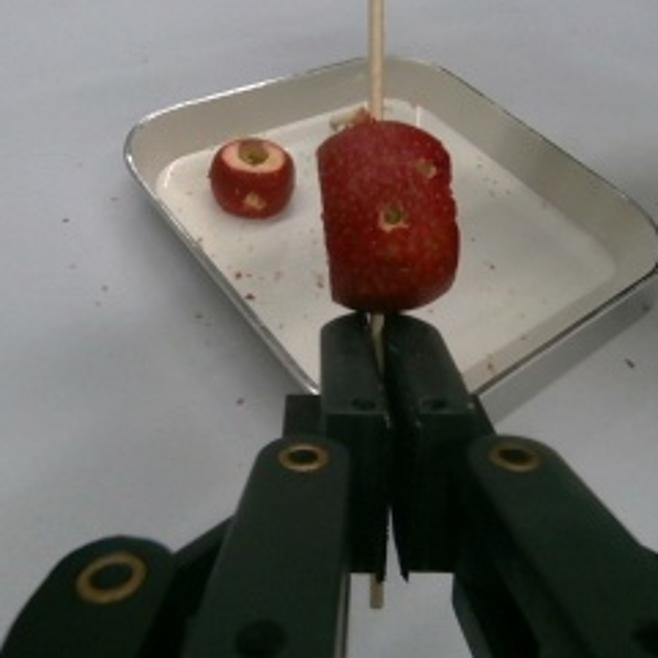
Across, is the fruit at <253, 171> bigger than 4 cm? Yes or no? No
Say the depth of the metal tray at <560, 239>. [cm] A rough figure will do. 22 cm
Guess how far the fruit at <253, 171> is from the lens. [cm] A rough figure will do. 20 cm
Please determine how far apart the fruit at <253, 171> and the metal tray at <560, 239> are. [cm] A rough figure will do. 12 cm
